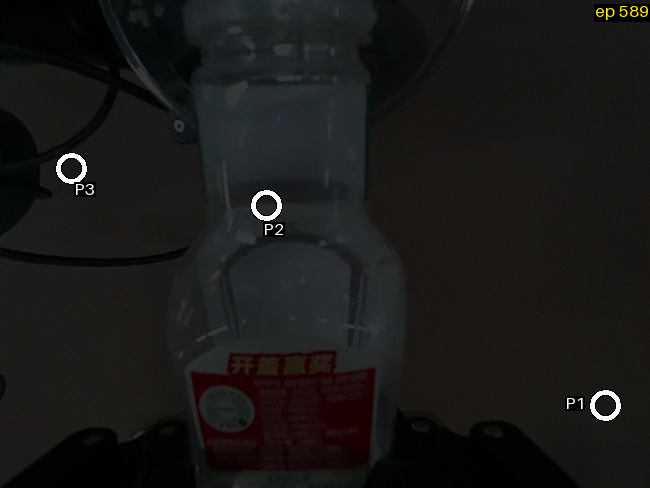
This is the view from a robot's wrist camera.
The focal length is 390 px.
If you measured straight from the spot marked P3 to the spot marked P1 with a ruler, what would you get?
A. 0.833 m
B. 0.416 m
A.
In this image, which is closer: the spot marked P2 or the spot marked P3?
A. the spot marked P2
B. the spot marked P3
A.
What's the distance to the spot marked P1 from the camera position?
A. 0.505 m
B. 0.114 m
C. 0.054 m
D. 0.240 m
A.
